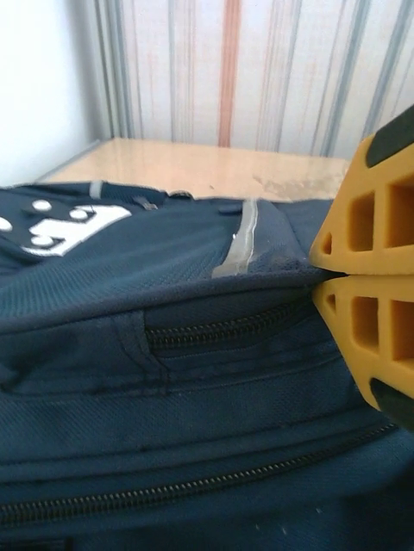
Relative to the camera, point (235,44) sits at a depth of 0.64 meters.
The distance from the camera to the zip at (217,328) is 0.08 meters.
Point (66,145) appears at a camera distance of 0.71 meters.
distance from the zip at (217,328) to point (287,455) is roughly 0.04 meters
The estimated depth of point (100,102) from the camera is 0.74 meters.
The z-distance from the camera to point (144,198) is 0.36 meters.
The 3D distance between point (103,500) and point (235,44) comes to 0.75 meters.
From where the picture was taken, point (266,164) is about 0.62 meters away.
